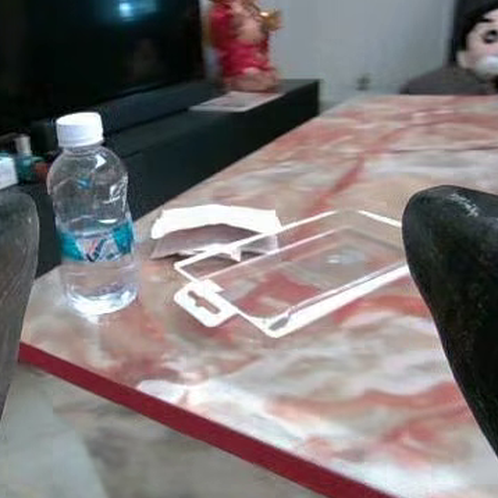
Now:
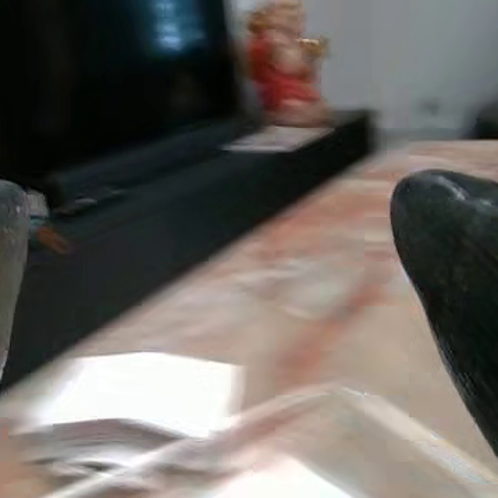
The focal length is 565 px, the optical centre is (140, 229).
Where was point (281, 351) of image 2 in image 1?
[299, 204]
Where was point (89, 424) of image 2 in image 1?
[190, 232]
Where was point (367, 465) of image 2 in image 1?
[369, 245]
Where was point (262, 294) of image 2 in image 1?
[275, 179]
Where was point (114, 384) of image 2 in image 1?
[196, 216]
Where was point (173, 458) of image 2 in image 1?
[250, 246]
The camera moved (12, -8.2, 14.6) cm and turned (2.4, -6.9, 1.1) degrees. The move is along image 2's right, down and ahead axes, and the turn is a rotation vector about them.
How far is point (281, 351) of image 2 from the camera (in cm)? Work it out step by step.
Match in image 1: (299, 204)
Lens distortion: small
Corrected for the turn = (299, 204) rotated by (-2.4, 6.9, -1.1) degrees = (375, 223)
Disparity in y = 223 - 351 = -128 px
Pixels from centre = 223 - 229 = -6 px
Depth = (focal length * move down - pixels from centre * move ahead) / disparity = (565 * (-8.2) - (-6) * 14.6) / (-128) = (-4633 - (-87.6)) / (-128) = -4545.4 / (-128) = 35.5 cm
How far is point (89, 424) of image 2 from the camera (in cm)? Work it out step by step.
Match in image 1: (190, 232)
Lens distortion: small
Corrected for the turn = (190, 232) rotated by (-2.4, 6.9, -1.1) degrees = (260, 254)
Disparity in x = 260 - 89 = 171 px
Pixels from centre = 260 - 140 = 120 px
Depth = (focal length * move right - pixels from centre * move ahead) / disparity = (565 * 12 - 120 * 14.6) / 171 = (6780 - 1752) / 171 = 5028 / 171 = 29.4 cm
